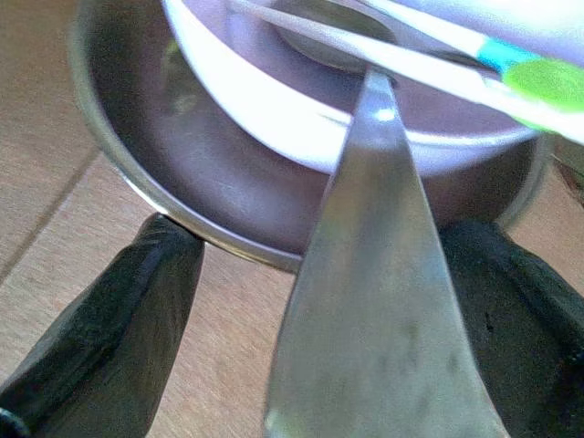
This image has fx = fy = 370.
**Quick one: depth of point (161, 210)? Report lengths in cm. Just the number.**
9.1

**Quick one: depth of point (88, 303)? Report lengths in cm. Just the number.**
6.2

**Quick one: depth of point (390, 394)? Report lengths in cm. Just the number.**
5.8

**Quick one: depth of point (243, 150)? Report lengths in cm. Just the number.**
14.3

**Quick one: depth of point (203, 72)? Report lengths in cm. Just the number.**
11.0

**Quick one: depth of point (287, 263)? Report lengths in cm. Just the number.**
8.9

